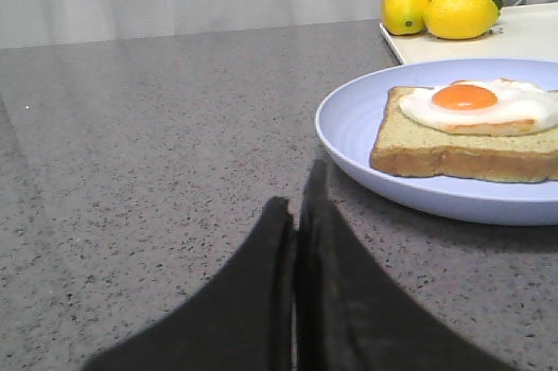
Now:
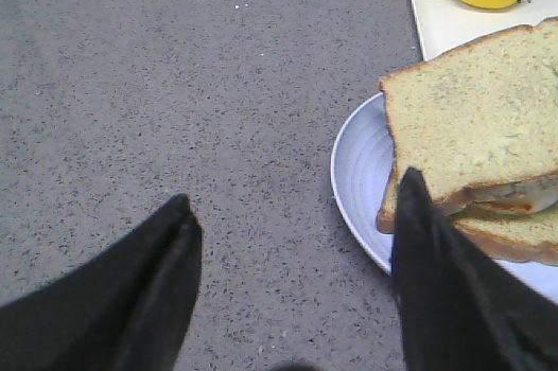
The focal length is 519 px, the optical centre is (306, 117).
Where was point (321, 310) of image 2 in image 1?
hidden
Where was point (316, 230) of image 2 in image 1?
hidden
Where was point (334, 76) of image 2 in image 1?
[318, 92]
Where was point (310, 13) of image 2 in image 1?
[291, 60]
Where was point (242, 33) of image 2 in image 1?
[225, 78]
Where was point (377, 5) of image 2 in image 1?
[355, 50]
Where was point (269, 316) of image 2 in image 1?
hidden
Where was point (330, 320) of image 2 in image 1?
hidden
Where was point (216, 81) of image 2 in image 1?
[198, 107]
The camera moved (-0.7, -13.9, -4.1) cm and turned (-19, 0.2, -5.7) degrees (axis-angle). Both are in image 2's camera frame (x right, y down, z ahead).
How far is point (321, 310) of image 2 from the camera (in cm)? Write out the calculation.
In image 1: hidden, so can't triangulate
Depth ~ 31.2 cm
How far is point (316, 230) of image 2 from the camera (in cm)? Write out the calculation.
In image 1: hidden, so can't triangulate
Depth ~ 35.5 cm
